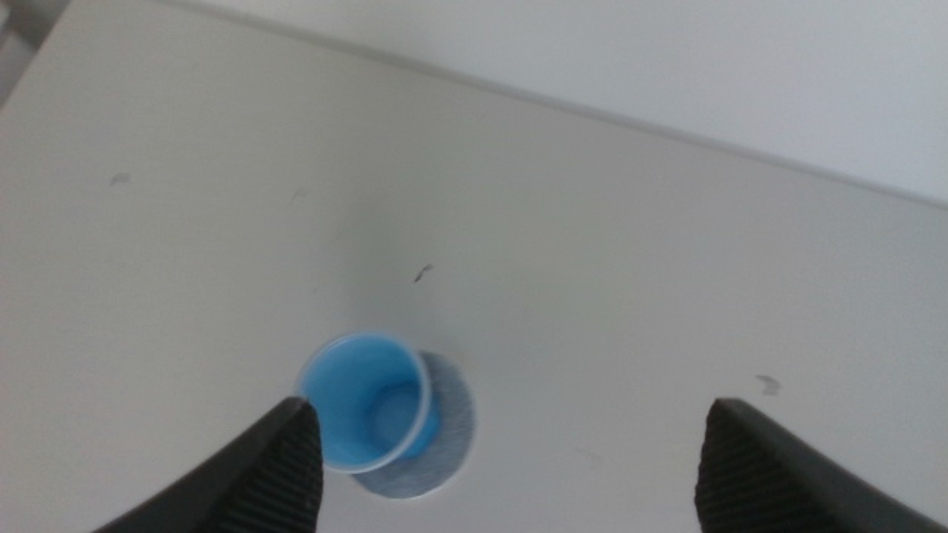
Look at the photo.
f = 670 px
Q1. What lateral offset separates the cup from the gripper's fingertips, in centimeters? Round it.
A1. Left: 7 centimeters.

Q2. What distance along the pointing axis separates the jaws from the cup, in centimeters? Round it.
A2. 23 centimeters.

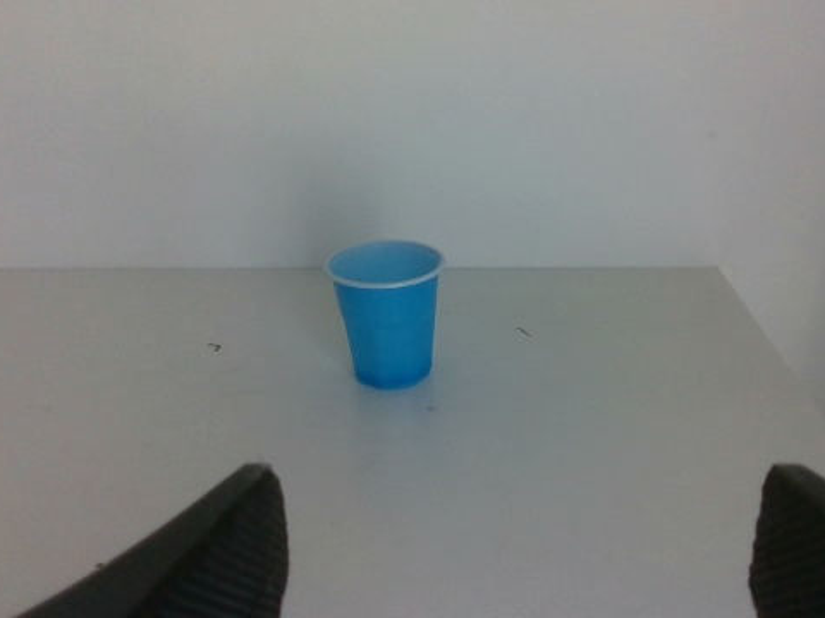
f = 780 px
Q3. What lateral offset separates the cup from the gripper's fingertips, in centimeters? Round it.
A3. Left: 6 centimeters.

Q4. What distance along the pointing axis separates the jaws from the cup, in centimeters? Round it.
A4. 33 centimeters.

